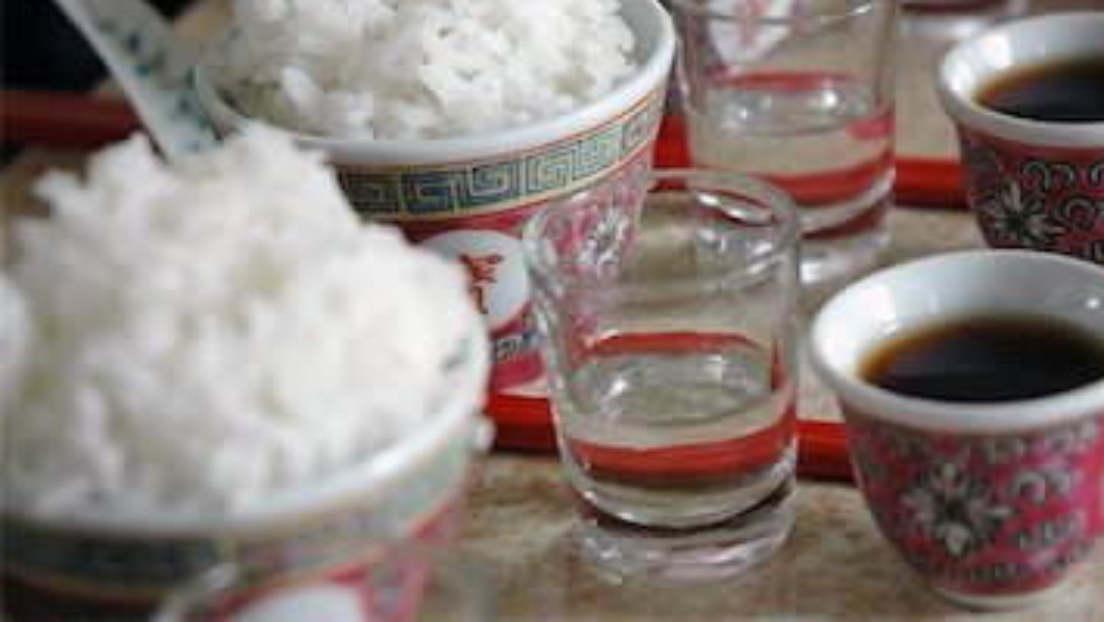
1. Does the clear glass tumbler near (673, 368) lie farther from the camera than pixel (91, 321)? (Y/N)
Y
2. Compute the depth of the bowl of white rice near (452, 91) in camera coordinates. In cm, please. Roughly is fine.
73 cm
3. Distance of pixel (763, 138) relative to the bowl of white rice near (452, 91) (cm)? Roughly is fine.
12 cm
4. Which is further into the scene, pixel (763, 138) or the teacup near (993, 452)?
pixel (763, 138)
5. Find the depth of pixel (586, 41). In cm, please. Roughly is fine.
75 cm
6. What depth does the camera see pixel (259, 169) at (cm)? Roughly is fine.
65 cm
